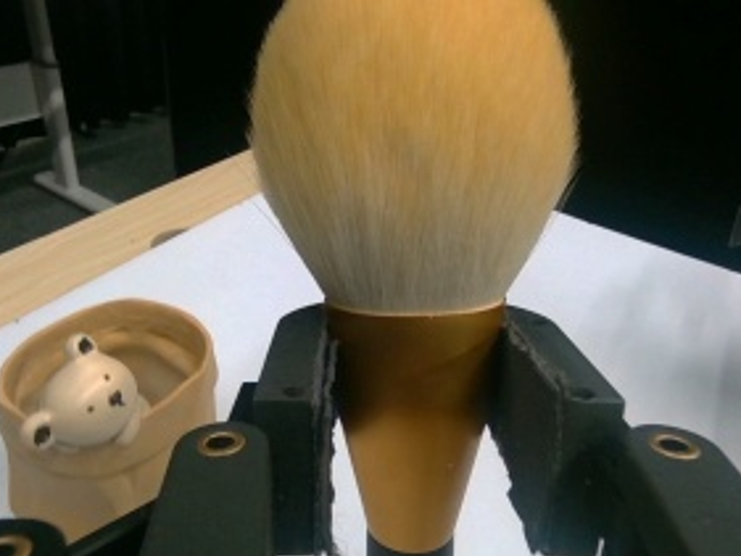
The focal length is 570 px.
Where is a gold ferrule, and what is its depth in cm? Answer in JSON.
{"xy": [412, 359], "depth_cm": 8.1}
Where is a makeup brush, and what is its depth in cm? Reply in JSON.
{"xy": [417, 138], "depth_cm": 6.5}
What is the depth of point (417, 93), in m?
0.064
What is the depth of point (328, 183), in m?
0.070
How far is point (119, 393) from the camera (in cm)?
17.5
